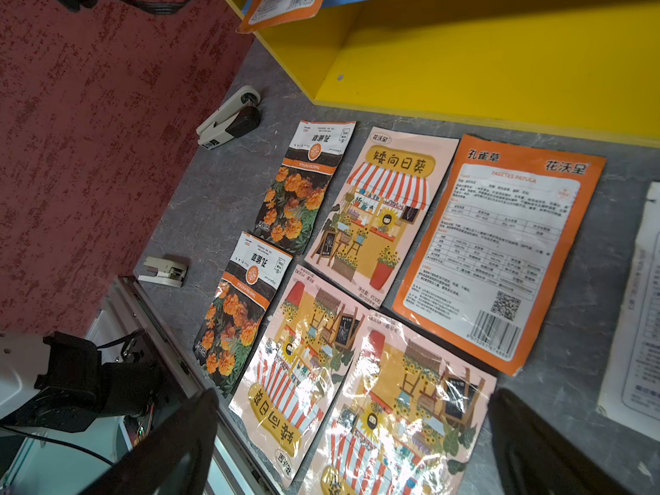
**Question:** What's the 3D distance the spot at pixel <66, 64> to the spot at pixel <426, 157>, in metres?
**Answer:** 0.617

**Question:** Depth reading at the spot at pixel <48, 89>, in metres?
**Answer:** 0.500

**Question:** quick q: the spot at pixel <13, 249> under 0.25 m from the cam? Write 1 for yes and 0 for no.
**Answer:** 0

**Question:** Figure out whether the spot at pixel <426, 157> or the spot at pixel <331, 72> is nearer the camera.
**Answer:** spot at pixel <426, 157>

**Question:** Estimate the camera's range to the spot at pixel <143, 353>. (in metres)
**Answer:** 0.475

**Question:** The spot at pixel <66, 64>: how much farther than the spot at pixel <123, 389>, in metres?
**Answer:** 0.113

